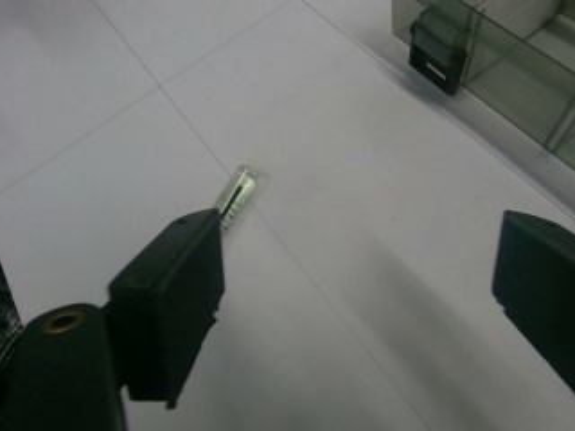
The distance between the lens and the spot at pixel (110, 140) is 20.7 cm.
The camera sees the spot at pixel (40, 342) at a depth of 6.4 cm.
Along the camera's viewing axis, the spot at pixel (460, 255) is 14.4 cm out.
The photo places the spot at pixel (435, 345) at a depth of 13.4 cm.
